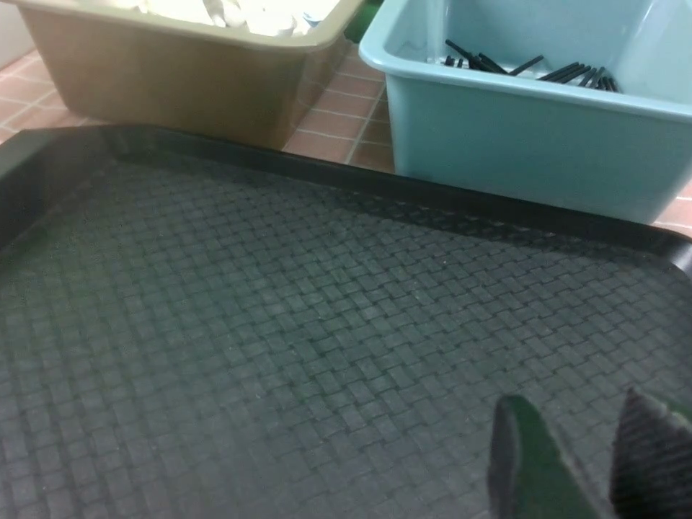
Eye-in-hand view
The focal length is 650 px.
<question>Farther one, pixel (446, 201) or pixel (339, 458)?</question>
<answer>Pixel (446, 201)</answer>
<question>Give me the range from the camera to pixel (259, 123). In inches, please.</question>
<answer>17.3 inches</answer>
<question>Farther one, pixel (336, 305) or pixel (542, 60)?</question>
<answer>Pixel (542, 60)</answer>
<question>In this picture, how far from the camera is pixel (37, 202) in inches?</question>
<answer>14.7 inches</answer>
